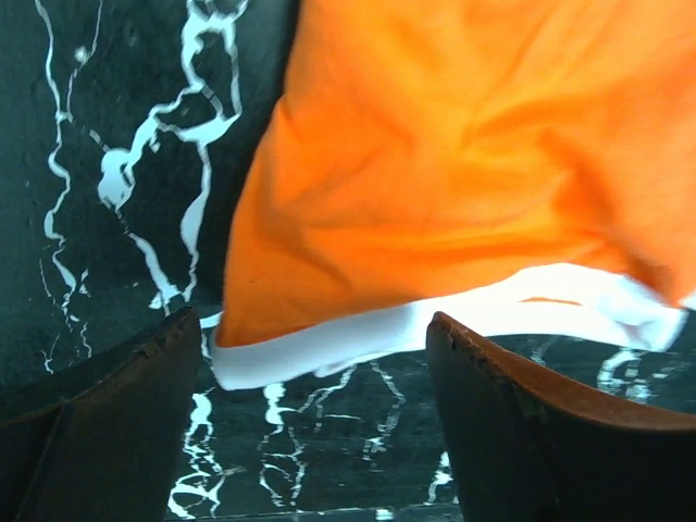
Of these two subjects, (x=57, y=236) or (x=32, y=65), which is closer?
(x=32, y=65)

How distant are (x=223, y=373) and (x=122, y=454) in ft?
0.206

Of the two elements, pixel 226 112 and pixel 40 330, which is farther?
pixel 40 330

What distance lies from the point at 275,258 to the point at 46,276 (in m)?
0.088

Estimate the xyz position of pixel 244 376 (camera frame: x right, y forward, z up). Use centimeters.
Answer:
(-3.4, 15.2, -3.8)

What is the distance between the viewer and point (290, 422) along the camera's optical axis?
0.722ft

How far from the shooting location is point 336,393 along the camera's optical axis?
0.711 feet

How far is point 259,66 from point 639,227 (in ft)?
0.464

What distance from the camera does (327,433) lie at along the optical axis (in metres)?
0.228

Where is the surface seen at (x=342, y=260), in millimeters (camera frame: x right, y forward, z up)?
(-2, 150, 0)

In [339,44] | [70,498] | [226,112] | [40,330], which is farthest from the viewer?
[40,330]

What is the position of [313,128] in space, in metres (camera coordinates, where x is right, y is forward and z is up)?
(-0.010, 0.137, 0.038)

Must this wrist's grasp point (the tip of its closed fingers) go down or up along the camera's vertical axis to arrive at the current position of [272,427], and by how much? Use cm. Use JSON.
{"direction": "down", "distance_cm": 6.0}

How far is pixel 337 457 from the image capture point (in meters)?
0.238

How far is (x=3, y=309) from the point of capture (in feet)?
0.543

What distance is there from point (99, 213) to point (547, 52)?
15.3 cm

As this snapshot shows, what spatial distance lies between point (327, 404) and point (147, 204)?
0.121 m

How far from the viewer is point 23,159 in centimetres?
14.3

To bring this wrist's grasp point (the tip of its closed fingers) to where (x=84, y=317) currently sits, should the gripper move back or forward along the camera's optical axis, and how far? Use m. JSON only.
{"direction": "forward", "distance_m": 0.024}

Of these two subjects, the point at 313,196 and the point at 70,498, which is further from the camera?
the point at 313,196

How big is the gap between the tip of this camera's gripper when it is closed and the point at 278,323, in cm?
1.1

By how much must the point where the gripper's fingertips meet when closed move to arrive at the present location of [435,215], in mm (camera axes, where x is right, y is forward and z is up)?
(40, 4, 34)

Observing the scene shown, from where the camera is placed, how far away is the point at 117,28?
0.132 metres

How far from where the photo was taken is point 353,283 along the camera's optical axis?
6.03 inches

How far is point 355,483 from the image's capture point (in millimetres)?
251

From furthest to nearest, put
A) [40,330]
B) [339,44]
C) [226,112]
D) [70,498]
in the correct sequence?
[40,330]
[226,112]
[339,44]
[70,498]

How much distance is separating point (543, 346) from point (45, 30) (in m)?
0.229
